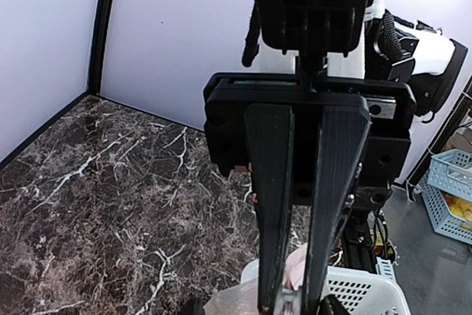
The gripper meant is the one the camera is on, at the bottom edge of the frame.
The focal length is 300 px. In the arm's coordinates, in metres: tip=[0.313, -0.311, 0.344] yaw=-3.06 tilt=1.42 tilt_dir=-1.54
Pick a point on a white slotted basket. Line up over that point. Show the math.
White slotted basket: pixel (372, 298)
Spot straight below the gripper: (262, 310)
Error right in the image ≈ 0.273 m
Error up in the image ≈ 0.175 m
Image right, in the arm's axes = (cos(yaw), sin(yaw)) = (cos(-3.06), sin(-3.06)) = (-0.997, -0.082)
Image up, in the arm's axes = (-sin(yaw), cos(yaw)) = (0.082, -0.997)
Move = error right * image right + error up * image up = 0.273 * (-0.997, -0.082) + 0.175 * (0.082, -0.997) = (-0.258, -0.197) m
New position = tip + move = (0.313, -0.311) + (-0.258, -0.197) = (0.055, -0.508) m
Length of the move = sqrt((-0.258)^2 + (-0.197)^2) = 0.325 m
Already lined up (within 0.02 m)? 0.325 >= 0.02, so no
